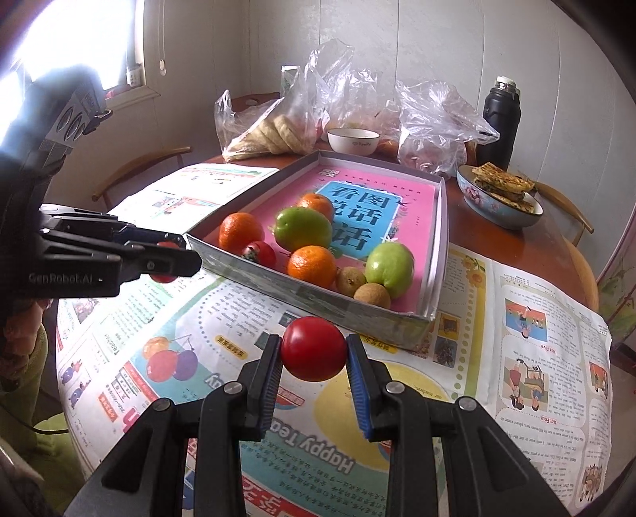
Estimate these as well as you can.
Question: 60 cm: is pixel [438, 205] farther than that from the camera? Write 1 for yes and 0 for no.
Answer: 0

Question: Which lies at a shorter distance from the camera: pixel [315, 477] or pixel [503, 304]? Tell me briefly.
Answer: Weighing pixel [315, 477] against pixel [503, 304] for camera distance, the nearer is pixel [315, 477].

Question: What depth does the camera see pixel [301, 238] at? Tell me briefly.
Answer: The camera is separated from pixel [301, 238] by 20.6 cm.

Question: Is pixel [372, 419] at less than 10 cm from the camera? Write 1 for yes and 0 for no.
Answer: 1

